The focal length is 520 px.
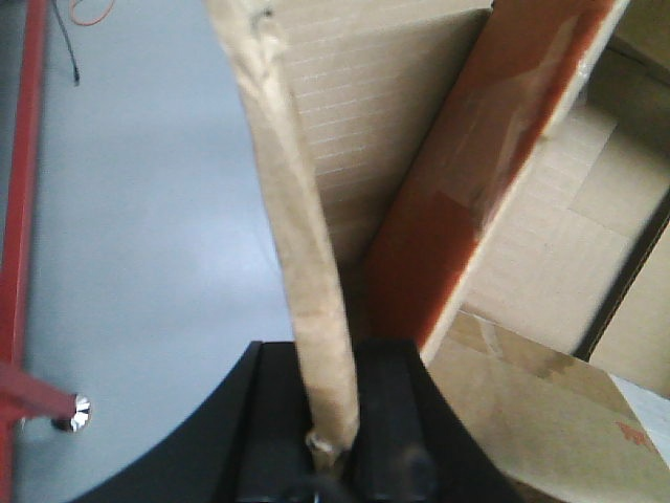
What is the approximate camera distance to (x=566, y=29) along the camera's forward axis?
16.1 cm

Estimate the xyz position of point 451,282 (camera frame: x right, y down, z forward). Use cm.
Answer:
(4.1, 1.7, 16.4)

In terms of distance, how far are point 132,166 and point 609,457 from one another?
3.362 ft

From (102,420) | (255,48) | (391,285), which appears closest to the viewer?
(255,48)

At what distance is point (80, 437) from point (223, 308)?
1.187ft

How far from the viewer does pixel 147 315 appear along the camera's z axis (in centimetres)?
104.5

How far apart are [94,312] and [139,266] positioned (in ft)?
0.408

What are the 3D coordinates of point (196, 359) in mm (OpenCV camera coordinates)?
(-253, 263, 1037)

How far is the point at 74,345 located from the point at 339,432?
108.9 centimetres

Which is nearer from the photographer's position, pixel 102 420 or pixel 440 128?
pixel 440 128

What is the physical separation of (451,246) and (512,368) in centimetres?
14.4

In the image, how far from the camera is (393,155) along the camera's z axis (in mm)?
277

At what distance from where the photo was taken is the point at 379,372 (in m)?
0.096

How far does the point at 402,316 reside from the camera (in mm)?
199

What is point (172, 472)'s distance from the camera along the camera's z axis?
0.224ft

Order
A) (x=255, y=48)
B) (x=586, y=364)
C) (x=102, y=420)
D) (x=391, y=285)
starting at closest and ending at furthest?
(x=255, y=48)
(x=391, y=285)
(x=586, y=364)
(x=102, y=420)

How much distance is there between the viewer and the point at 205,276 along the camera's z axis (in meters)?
1.063

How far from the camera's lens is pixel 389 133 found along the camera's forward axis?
27.1 centimetres

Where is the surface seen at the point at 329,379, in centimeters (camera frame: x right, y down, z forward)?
(0.1, 2.4, 8.1)

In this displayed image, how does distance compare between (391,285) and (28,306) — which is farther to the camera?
(28,306)

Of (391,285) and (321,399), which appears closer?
(321,399)

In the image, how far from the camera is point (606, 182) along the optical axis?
31.7 centimetres

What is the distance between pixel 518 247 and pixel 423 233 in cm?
13.0
